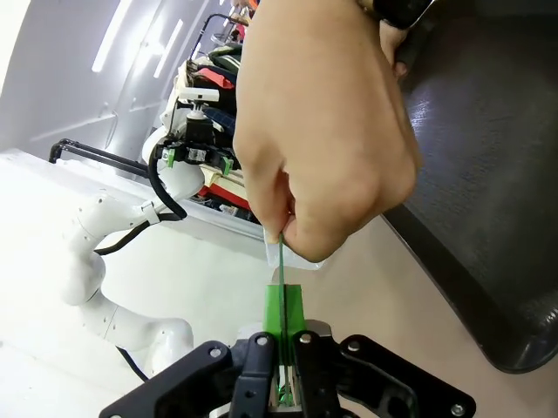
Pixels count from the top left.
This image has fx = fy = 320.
1. Tell me the distance from the camera to the tray @ x=488, y=174. Answer in m.
The camera is 0.26 m from the tray @ x=488, y=174.
2. At what distance from the camera does point x=201, y=64 appear (m)?
Roughly 1.60 m from the viewpoint.
3. depth of point x=162, y=237 relative to point x=506, y=379, how much more
Answer in m.
Point x=162, y=237 is 1.56 m farther back.
4. Does point x=92, y=355 sit beyond the 1 m mark from the camera?
Yes.
5. Range to point x=141, y=64 (m)?
I'd say 3.71 m.
